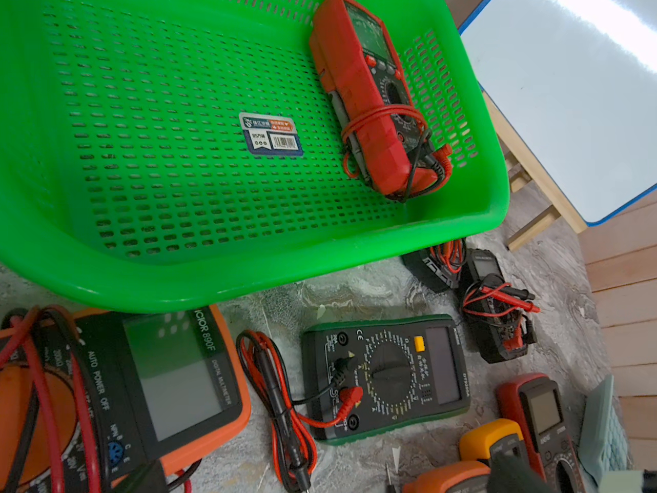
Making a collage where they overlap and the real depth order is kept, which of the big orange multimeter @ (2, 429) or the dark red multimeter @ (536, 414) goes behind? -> the dark red multimeter
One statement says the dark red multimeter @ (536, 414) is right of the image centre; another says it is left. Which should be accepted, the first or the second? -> the first
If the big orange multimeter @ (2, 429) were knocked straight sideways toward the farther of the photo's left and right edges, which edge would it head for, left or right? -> right
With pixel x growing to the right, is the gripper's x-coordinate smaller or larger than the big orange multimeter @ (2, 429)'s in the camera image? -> larger
